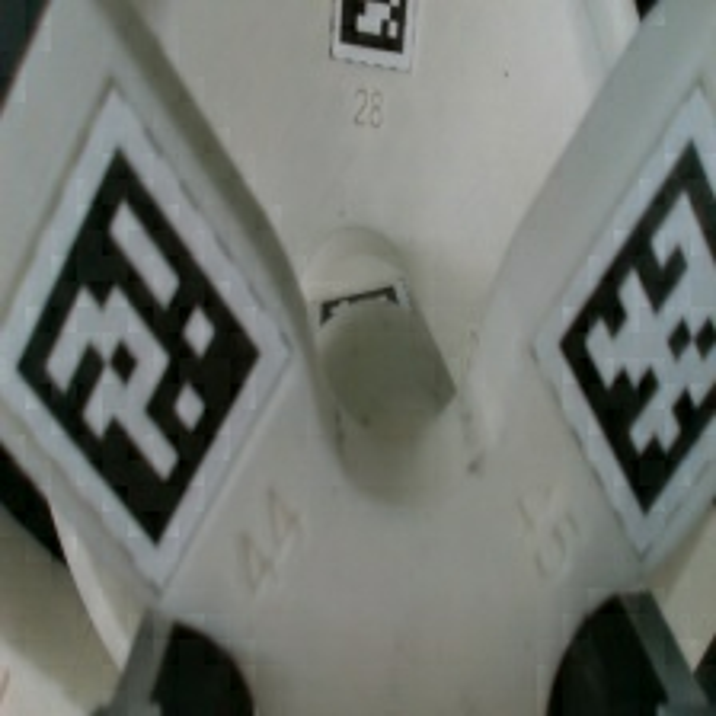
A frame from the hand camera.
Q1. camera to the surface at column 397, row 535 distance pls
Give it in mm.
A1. 62

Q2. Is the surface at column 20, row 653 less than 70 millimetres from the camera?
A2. No.

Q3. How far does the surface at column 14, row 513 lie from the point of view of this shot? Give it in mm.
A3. 175

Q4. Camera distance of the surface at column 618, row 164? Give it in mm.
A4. 52

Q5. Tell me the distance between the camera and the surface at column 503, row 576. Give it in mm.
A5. 63

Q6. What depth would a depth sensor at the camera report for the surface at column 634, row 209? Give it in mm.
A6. 53

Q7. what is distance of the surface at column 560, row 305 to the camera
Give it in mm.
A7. 54

